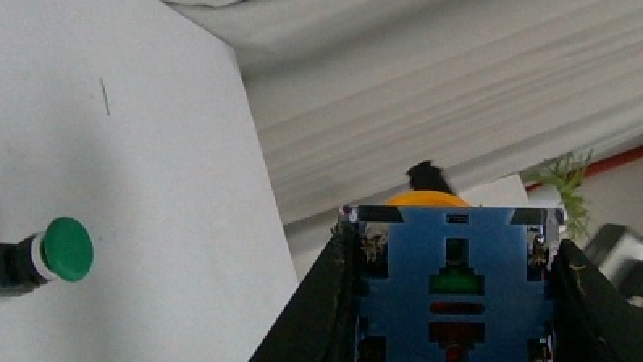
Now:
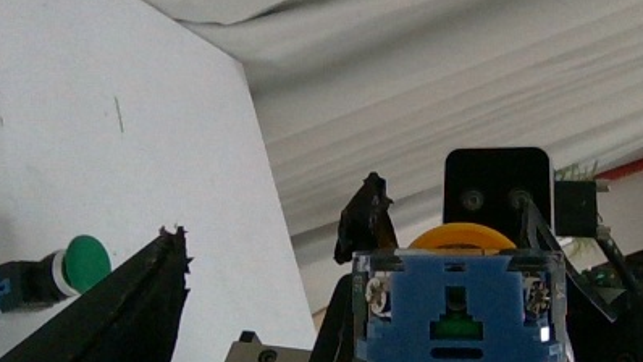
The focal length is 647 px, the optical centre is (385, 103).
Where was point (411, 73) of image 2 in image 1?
[405, 58]
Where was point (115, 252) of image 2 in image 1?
[100, 237]
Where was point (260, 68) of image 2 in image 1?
[252, 52]
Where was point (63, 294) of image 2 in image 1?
[43, 278]
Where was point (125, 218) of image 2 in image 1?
[110, 202]
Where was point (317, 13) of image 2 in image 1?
out of view
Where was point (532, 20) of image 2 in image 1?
[528, 4]
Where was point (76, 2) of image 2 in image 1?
out of view
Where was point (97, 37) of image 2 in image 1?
[82, 18]
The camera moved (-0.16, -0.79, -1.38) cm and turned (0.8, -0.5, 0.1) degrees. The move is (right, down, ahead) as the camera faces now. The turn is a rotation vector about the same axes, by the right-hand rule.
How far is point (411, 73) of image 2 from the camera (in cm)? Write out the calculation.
Same point in image 1: (405, 58)
Lens distortion: small
Without the rotation = (405, 58) rotated by (-0.8, 0.5, -0.1) degrees = (411, 67)
Parallax in y = 67 - 73 = -6 px, too small to triangulate
Estimated depth ≈ 104.7 cm
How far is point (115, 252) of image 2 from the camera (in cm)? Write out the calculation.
Same point in image 1: (100, 237)
Lens distortion: small
Without the rotation = (100, 237) rotated by (-0.8, 0.5, -0.1) degrees = (106, 246)
Parallax in x = 106 - 115 = -9 px, too small to triangulate
Estimated depth ≈ 54.5 cm
